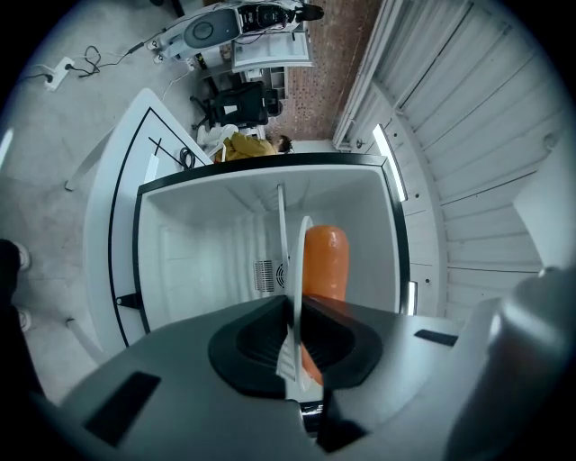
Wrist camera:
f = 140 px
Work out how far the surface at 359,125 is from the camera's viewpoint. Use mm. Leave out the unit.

2402

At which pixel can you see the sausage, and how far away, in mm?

324,260, 105 millimeters

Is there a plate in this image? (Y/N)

Y

